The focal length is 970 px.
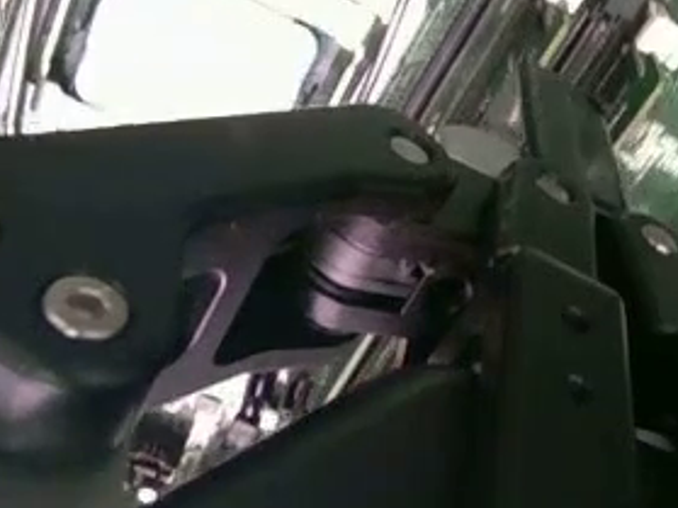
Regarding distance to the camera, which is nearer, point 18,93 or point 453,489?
point 453,489

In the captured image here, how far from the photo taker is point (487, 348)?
93 millimetres

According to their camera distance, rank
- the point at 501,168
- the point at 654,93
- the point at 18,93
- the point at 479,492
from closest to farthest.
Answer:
the point at 479,492, the point at 501,168, the point at 654,93, the point at 18,93

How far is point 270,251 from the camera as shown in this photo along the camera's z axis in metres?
0.106

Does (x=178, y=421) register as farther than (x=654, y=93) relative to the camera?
Yes

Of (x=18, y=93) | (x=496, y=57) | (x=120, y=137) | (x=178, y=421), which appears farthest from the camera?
(x=178, y=421)

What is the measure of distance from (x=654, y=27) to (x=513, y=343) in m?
0.107

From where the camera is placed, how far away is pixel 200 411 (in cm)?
28.0

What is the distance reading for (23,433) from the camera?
0.074m

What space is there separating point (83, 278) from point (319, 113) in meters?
0.045

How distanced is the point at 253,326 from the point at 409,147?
0.098 feet

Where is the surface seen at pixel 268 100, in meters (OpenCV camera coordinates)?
(-0.015, -0.033, 0.209)

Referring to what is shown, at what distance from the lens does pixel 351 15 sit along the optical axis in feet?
0.643

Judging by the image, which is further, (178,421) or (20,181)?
(178,421)

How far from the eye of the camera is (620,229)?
0.418ft

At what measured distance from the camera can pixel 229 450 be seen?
0.286 meters

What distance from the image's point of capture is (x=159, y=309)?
0.262 ft

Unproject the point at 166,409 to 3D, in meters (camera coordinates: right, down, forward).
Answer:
(-0.047, 0.043, 0.282)

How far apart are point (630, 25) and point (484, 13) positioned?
0.031 meters

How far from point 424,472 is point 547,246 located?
0.040 metres

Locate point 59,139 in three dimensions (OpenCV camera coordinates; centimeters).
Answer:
(-2.5, -1.1, 9.2)

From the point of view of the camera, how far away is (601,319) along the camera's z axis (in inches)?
3.82

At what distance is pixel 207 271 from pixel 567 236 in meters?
0.044
